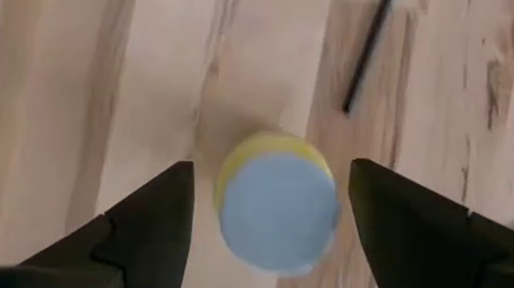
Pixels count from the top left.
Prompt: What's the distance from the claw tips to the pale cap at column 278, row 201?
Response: 1.8 centimeters

